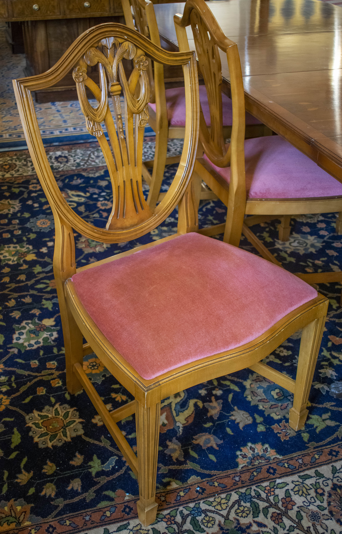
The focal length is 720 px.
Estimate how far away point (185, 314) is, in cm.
151.9
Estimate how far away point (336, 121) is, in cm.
167.6
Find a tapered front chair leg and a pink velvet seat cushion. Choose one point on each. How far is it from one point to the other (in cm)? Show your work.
Tapered front chair leg: pixel (147, 459), depth ≈ 150.4 cm
Pink velvet seat cushion: pixel (185, 301), depth ≈ 154.5 cm
Difference in the image plane ≈ 33.7 cm
Depth difference = 154.5 − 150.4 = 4.1 cm
Straight-line distance = √(difference in the image plane² + depth difference²) = √(33.7² + 4.1²) = 33.9 cm
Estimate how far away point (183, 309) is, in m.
1.528
